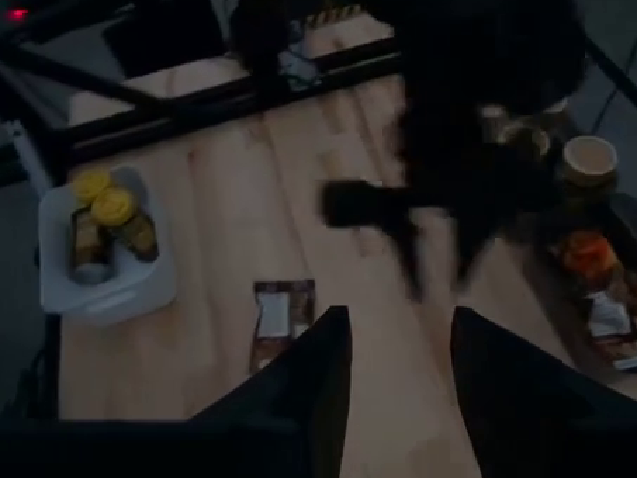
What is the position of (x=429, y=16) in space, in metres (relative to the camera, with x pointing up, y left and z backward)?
(0.138, -0.069, -0.279)

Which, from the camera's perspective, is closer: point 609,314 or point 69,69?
point 609,314

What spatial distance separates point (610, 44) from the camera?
76.98 inches

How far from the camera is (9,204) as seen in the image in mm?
2004

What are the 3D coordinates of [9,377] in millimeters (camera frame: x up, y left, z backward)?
(-451, 1000, -1574)

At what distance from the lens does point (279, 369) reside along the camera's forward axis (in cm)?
7.5

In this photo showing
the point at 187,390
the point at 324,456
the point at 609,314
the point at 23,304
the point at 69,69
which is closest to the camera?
the point at 324,456

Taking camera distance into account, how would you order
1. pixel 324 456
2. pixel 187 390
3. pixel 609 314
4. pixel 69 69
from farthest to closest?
pixel 69 69 → pixel 187 390 → pixel 609 314 → pixel 324 456

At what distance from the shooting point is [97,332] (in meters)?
0.623

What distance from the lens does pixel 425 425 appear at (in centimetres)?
48.7

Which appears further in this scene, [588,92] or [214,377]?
[588,92]

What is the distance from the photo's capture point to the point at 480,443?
0.085 m

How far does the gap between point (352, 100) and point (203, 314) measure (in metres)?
0.427

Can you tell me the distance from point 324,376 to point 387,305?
51.0 centimetres

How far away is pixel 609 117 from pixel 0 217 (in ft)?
8.160

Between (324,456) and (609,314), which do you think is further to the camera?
(609,314)

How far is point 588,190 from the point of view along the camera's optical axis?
50.6cm

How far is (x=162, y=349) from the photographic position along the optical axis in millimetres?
592

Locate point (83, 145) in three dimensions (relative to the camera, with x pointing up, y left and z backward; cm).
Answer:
(15.5, 38.6, -80.0)

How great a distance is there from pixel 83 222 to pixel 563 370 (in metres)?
0.688

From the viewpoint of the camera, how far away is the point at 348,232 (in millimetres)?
638

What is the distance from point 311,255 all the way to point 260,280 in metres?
0.075

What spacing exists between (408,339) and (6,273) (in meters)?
1.787
